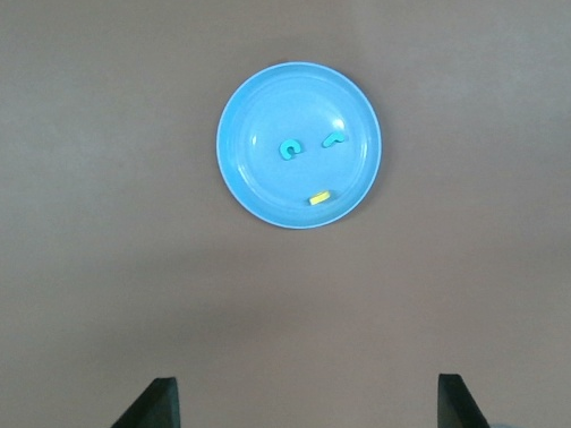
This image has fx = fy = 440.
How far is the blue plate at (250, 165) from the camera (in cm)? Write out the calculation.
True span ≈ 20.0 cm
Edge pixels: (299, 62), (299, 229)
Span in the image = 229 - 62 = 167 px
Depth = focal length × true span / span in the image = 440 × 20.0 / 167 = 52.7 cm
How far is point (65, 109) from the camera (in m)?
0.541
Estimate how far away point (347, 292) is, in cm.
57.9
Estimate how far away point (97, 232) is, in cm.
56.5
